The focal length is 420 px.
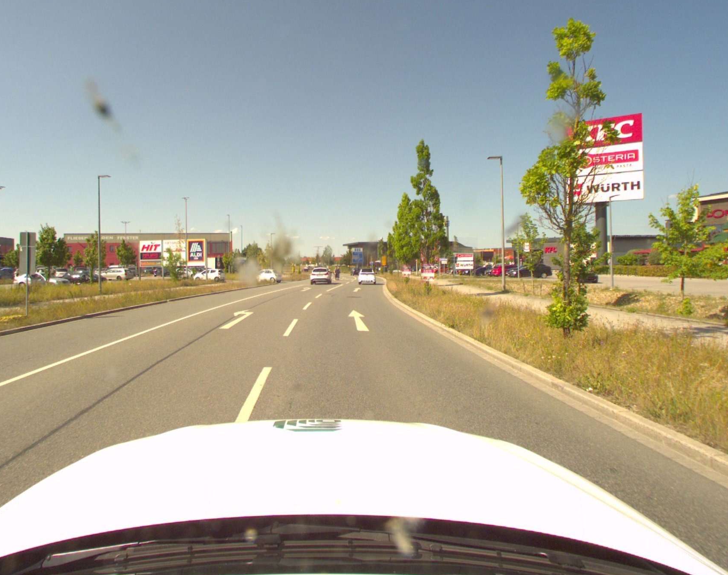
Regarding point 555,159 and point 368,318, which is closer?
point 555,159

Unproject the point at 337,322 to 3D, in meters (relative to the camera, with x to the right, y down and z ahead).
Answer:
(-0.83, 0.95, 11.54)

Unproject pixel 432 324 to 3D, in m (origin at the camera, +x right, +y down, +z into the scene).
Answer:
(1.70, 0.94, 11.58)

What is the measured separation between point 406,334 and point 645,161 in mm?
58383

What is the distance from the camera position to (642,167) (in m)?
55.6

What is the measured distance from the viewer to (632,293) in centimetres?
2656

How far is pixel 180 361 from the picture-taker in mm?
6418

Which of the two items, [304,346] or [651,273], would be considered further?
[651,273]

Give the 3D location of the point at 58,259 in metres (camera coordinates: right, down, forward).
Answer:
(-23.07, -1.96, 28.12)

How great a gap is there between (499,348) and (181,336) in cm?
640

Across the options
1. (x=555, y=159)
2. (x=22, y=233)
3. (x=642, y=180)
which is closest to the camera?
(x=555, y=159)

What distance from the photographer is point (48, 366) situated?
238 inches

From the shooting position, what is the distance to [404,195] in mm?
30901

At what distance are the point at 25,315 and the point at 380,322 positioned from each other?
1213cm

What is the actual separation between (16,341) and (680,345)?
41.7 ft

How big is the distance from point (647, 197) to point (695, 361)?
59722mm

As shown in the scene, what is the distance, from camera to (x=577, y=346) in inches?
261

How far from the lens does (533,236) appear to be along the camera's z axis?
102 ft

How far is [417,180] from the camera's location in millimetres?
19961

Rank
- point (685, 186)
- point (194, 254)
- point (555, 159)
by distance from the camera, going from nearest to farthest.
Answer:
point (555, 159) < point (685, 186) < point (194, 254)

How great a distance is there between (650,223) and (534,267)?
553 inches

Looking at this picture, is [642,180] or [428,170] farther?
[642,180]

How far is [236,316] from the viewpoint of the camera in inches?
498
